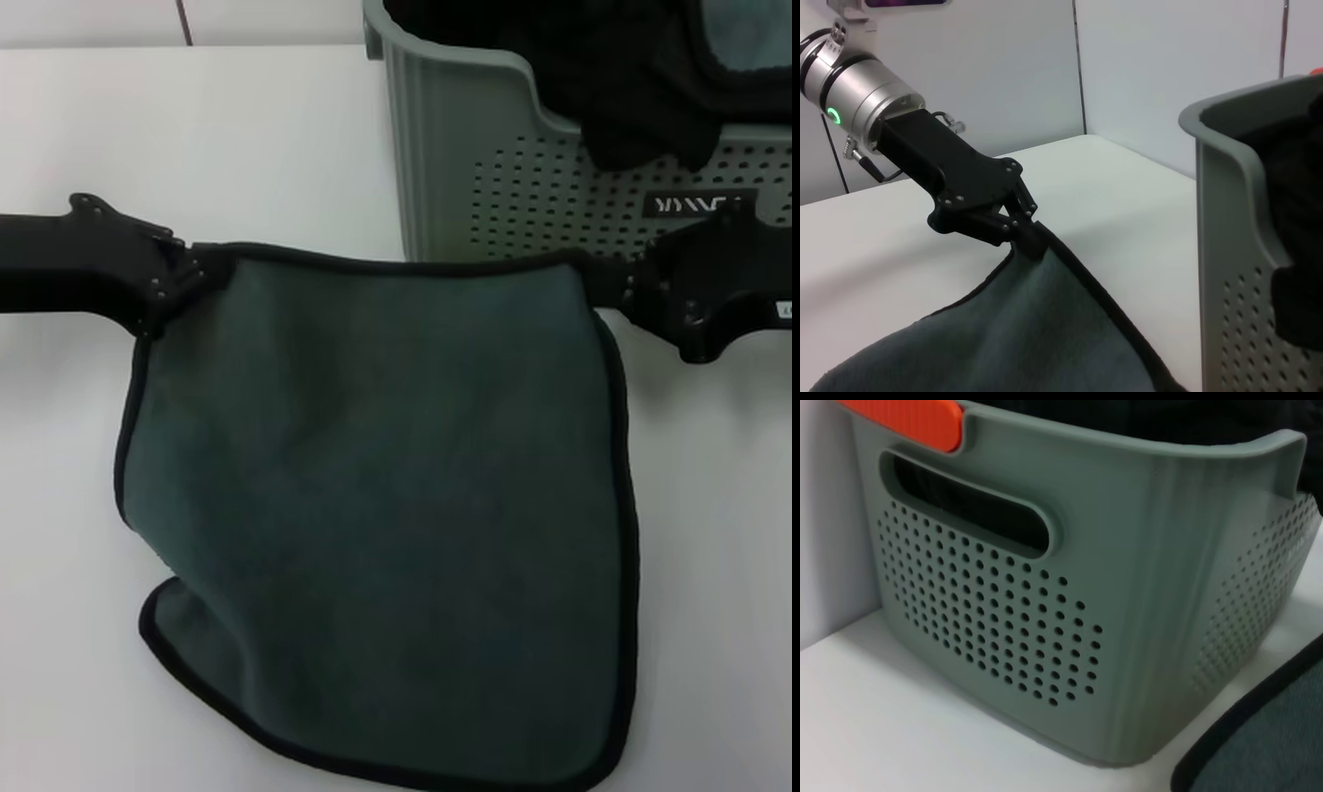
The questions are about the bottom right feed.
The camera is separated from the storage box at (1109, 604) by 26.3 cm.
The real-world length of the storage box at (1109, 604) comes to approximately 29.4 cm.
